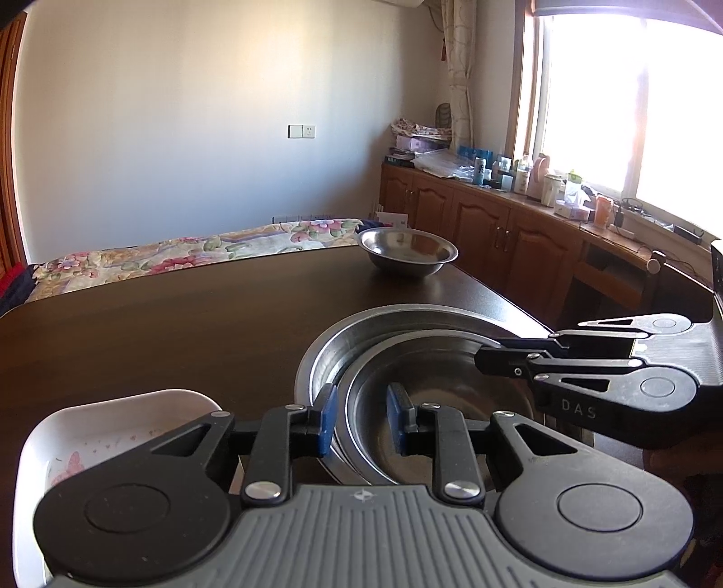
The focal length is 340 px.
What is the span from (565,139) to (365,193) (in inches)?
54.35

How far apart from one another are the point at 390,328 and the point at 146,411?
0.550ft

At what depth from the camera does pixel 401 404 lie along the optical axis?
118 mm

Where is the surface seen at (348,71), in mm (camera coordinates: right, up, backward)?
(-105, 1547, -1750)

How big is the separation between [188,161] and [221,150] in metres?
0.212

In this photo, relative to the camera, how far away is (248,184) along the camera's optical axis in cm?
188.1

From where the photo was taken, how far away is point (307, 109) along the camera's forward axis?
1787 millimetres

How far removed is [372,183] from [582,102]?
4.911ft

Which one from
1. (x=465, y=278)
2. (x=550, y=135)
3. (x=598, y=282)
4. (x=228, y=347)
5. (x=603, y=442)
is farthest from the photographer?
(x=550, y=135)

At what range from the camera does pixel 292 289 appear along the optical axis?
0.379 m

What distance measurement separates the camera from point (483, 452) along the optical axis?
0.305 ft

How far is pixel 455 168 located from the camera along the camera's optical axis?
5.360 ft

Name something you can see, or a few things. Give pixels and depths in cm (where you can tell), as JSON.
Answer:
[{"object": "window", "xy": [633, 113]}, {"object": "larger basin", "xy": [356, 329], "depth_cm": 20.3}, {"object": "inner steel bowl", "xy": [433, 385], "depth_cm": 20.7}]

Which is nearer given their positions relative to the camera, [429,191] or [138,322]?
[138,322]

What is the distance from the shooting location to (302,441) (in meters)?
0.098

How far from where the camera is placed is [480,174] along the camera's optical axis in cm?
154.4

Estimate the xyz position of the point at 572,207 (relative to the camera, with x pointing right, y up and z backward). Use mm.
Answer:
(840, 426, -1127)

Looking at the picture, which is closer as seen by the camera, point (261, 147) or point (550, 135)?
point (550, 135)
